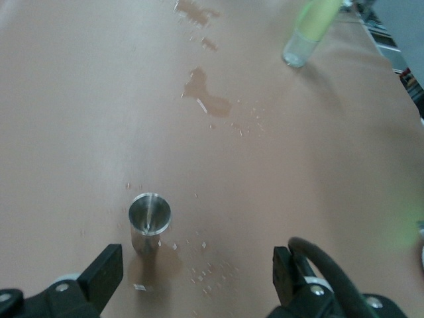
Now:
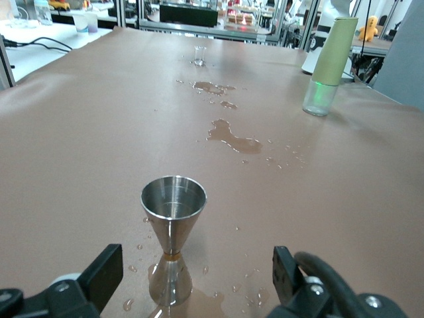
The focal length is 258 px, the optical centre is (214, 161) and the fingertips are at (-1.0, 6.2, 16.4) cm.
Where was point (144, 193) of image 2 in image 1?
[129, 213]
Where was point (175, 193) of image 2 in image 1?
[151, 207]
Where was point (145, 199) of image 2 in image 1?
[130, 217]
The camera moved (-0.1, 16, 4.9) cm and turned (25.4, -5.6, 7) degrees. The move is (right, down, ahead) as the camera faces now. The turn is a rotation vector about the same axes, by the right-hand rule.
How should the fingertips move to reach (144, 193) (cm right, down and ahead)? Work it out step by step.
Same point in image 1: (129, 213)
Lens distortion: small
Without the rotation = (129, 213) rotated by (-25.4, 5.6, -7) degrees = (157, 361)
Parallax in y = 361 − 193 = 168 px
Pixels from centre = 361 − 161 = 200 px
Depth = (focal length × move down − pixels from centre × move ahead) ÷ parallax = (258 × 16 − 200 × 4.9) ÷ 168 = (4128 − 980) ÷ 168 = 3148 ÷ 168 = 18.7 cm
Right of the camera = (x − centre x) × depth ÷ focal length = (144 − 214) × 18.7 ÷ 258 = -5.1 cm
Down from the camera = (y − centre y) × depth ÷ focal length = (193 − 161) × 18.7 ÷ 258 = 2.3 cm
From the fingertips = (right, down, depth) − fingertips = (-5.1, 2.3, 18.7) − (-1.0, 6.2, 16.4) = (-4.1, -3.9, 2.3) cm
If I closed now, would that point be between the fingertips? no
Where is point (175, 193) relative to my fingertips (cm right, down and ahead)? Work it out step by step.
Same point in image 1: (151, 207)
Lens distortion: small
Without the rotation = (151, 207) rotated by (-25.4, 5.6, -7) degrees = (182, 350)
Parallax in y = 350 − 193 = 157 px
Pixels from centre = 350 − 161 = 189 px
Depth = (focal length × move down − pixels from centre × move ahead) ÷ parallax = (258 × 16 − 189 × 4.9) ÷ 157 = (4128 − 926.1) ÷ 157 = 3201.9 ÷ 157 = 20.4 cm
Right of the camera = (x − centre x) × depth ÷ focal length = (175 − 214) × 20.4 ÷ 258 = -3.1 cm
Down from the camera = (y − centre y) × depth ÷ focal length = (193 − 161) × 20.4 ÷ 258 = 2.5 cm
From the fingertips = (right, down, depth) − fingertips = (-3.1, 2.5, 20.4) − (-1.0, 6.2, 16.4) = (-2.1, -3.7, 4.0) cm
If I closed now, would that point be between the fingertips? no
